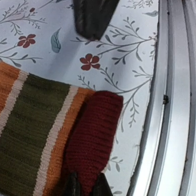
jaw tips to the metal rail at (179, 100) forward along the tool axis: 63 millimetres
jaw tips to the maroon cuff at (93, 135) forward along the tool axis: 12 millimetres
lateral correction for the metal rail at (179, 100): right
